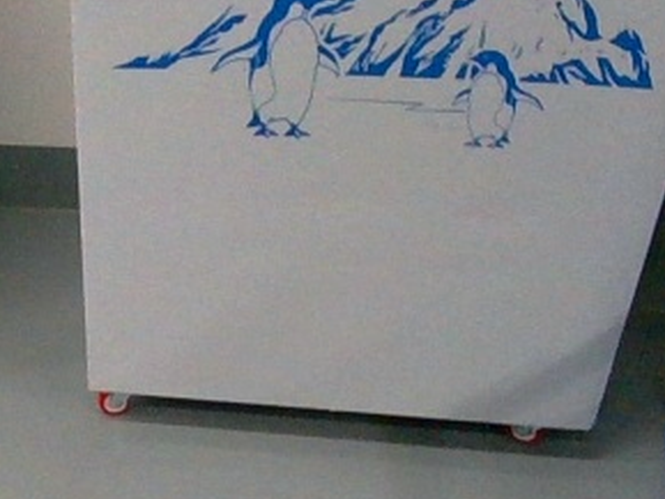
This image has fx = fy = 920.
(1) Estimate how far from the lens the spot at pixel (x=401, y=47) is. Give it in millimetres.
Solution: 783 mm
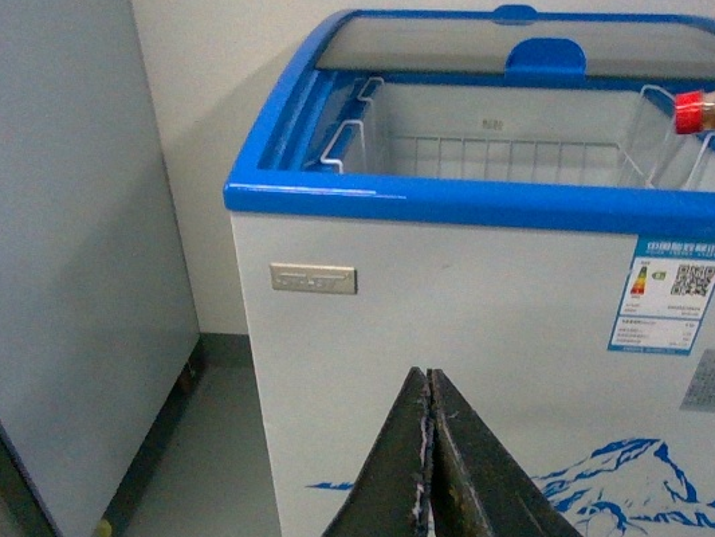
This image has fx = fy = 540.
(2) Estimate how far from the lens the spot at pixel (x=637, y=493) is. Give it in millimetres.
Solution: 508 mm
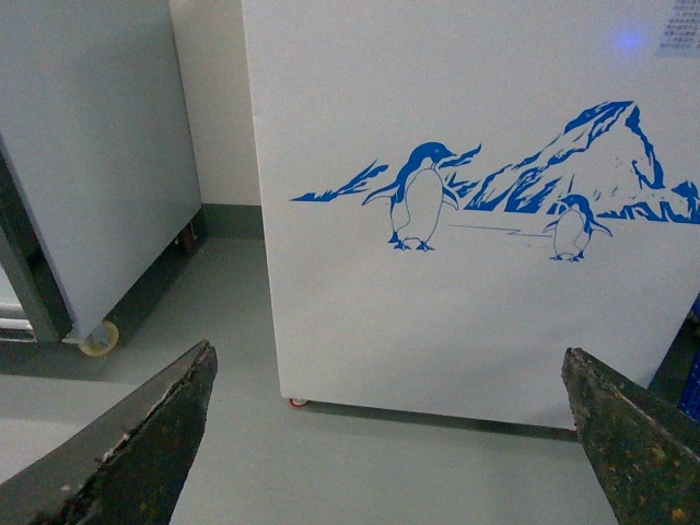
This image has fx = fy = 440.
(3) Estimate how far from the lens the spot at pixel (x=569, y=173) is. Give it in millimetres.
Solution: 431 mm
